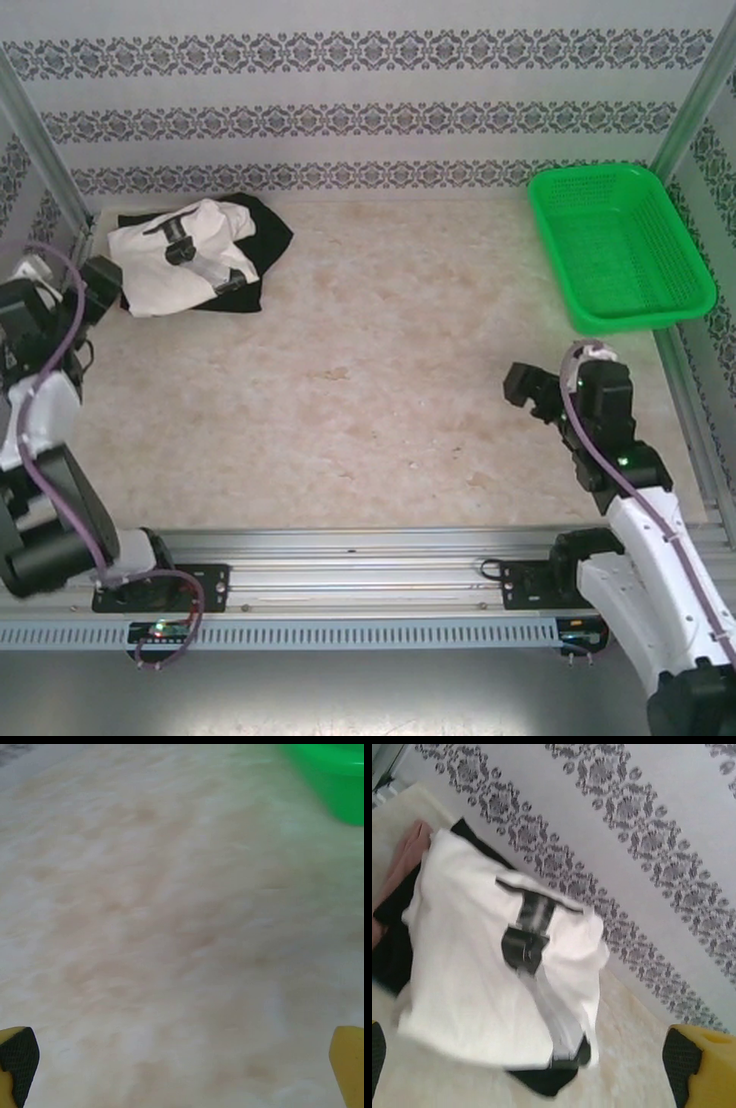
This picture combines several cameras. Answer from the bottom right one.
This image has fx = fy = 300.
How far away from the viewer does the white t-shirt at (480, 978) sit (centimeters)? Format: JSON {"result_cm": 26.3}
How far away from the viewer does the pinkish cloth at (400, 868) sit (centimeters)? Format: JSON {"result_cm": 32.4}
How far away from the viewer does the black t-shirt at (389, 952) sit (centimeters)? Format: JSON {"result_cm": 25.2}
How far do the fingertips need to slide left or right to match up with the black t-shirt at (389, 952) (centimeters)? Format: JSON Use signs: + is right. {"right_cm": -11.3}
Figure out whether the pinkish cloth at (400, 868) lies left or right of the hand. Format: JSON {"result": "left"}
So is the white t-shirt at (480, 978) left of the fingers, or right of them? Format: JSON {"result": "left"}
